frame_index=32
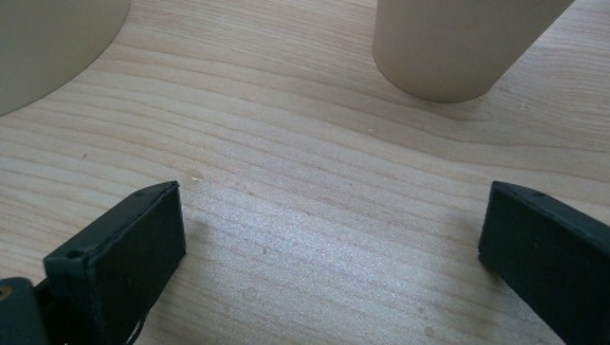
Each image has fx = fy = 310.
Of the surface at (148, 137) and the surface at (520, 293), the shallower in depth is the surface at (520, 293).
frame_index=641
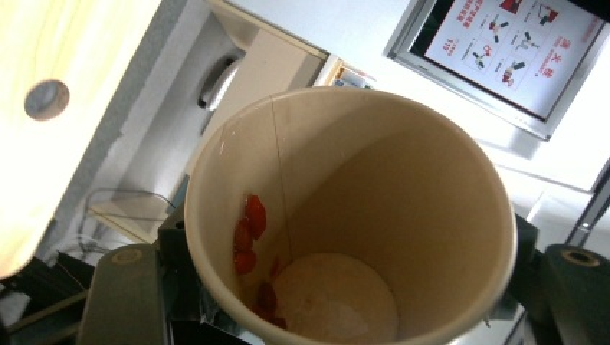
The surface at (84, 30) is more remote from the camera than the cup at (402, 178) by 22.8 centimetres.
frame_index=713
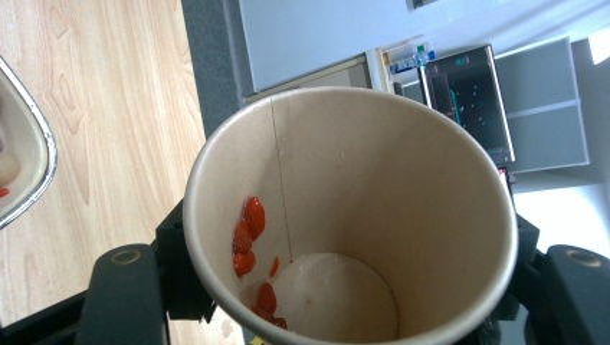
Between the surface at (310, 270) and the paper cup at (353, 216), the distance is 3.2 centimetres.
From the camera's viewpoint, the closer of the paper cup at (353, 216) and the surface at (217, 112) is the paper cup at (353, 216).
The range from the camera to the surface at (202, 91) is 137.5 centimetres.
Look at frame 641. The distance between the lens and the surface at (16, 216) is 37.8 centimetres.
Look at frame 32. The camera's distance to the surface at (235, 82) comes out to 13.0 centimetres.
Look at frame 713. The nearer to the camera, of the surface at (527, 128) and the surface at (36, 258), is the surface at (36, 258).
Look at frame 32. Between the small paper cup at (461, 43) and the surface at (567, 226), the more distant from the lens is the small paper cup at (461, 43).
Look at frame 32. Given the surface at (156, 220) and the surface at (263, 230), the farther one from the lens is the surface at (263, 230).
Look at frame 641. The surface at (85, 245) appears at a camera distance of 159.4 centimetres.
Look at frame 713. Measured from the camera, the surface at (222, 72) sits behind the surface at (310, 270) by 138.6 centimetres.
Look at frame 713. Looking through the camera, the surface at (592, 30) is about 157.8 centimetres away.
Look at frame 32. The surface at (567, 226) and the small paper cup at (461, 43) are 6.1 centimetres apart.
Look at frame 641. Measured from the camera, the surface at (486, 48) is 133.2 centimetres away.
